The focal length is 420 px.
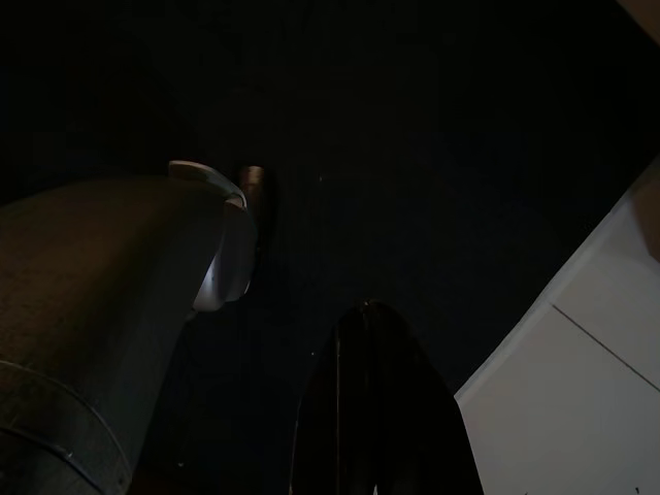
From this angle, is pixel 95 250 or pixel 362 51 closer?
pixel 95 250

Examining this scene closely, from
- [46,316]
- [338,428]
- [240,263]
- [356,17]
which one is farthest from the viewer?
[356,17]

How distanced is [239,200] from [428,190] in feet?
1.267

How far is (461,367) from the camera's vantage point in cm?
67.3

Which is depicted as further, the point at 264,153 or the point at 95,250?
the point at 264,153

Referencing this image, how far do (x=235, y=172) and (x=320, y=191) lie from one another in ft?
0.411

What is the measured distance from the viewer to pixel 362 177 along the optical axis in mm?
610

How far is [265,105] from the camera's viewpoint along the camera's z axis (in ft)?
1.905

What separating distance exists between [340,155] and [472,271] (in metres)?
0.275

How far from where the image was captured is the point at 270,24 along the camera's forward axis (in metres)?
0.564

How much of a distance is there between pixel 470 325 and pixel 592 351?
22.7 cm

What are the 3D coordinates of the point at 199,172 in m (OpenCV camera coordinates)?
(-0.092, -0.047, 0.299)

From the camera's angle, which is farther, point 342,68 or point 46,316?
point 342,68

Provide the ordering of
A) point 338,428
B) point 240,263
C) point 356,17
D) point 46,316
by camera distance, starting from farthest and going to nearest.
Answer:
point 356,17
point 240,263
point 46,316
point 338,428

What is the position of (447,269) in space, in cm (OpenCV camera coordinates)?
(18.6, 4.8, 64.7)

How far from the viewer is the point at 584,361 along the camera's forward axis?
0.696 metres

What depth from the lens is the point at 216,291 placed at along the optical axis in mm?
286

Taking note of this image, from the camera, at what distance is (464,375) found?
2.217 ft

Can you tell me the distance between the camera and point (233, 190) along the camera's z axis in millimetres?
298

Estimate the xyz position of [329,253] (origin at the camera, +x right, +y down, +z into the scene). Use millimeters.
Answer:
(3, 22, 624)

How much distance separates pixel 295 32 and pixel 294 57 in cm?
3.3

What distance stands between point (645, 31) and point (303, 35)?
0.516 m

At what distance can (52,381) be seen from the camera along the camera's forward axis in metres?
0.101
